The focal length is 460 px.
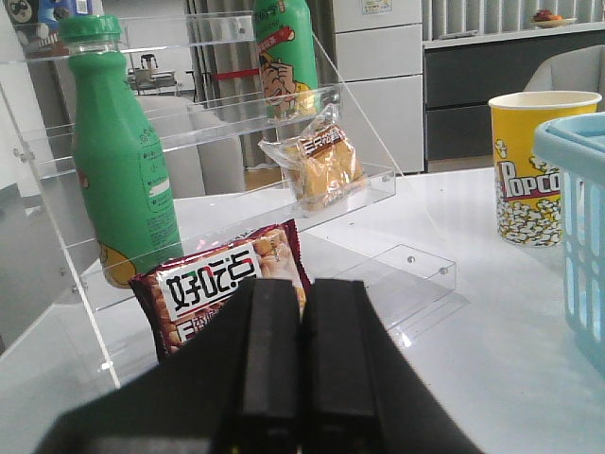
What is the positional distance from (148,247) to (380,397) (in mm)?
326

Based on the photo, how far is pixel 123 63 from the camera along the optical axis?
1.125ft

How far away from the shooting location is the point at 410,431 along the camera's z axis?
0.200 feet

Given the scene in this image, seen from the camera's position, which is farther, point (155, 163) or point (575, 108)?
point (575, 108)

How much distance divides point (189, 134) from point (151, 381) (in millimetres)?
406

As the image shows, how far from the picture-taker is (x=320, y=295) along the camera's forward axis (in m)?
0.10

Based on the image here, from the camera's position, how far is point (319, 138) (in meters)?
0.48

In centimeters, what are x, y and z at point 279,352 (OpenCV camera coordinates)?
(-0.4, 2.5, 8.0)

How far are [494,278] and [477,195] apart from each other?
11.13 inches

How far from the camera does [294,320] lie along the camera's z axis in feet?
0.30

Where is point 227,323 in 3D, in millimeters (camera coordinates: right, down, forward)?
(-14, 22, 88)

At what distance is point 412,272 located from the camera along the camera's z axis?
55.5cm

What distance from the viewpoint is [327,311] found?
0.09 metres

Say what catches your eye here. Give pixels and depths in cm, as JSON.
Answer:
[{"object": "bread", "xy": [324, 169], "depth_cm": 48.4}]

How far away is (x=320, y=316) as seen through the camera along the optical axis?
9.1 cm

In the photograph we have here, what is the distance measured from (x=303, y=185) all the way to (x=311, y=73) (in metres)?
0.14

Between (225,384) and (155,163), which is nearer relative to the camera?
(225,384)

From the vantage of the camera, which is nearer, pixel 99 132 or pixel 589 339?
pixel 99 132
